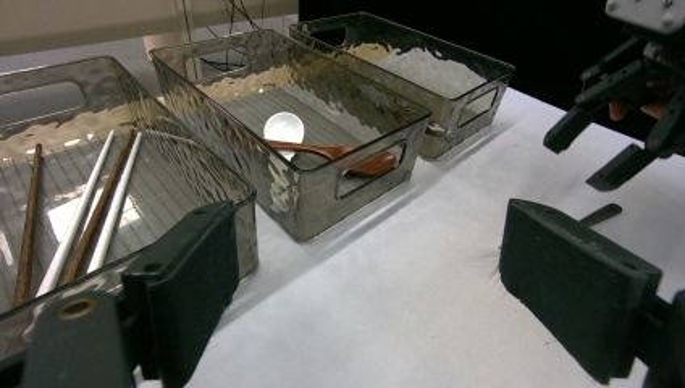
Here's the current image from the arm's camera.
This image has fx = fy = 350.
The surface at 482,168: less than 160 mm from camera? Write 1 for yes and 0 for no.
0

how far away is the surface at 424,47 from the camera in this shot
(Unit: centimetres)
50.2 cm

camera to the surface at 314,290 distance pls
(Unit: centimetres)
25.8 cm

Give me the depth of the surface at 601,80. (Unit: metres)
0.292 m

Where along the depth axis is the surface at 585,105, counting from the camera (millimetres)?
298 mm

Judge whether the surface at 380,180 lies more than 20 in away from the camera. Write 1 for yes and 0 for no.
0

